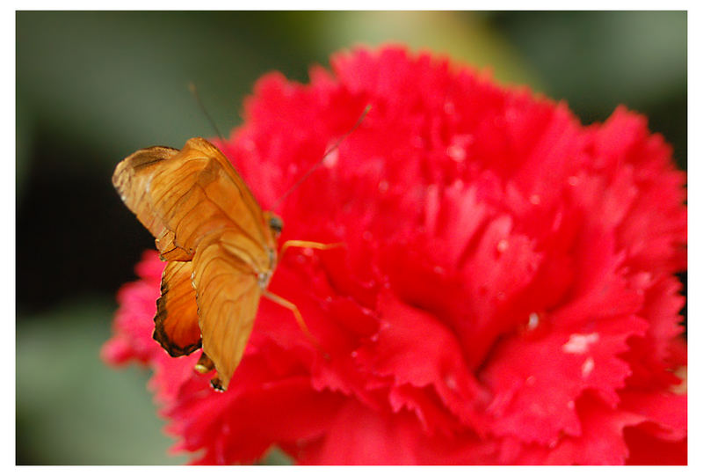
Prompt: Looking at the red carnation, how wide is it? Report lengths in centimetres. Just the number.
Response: 8.1

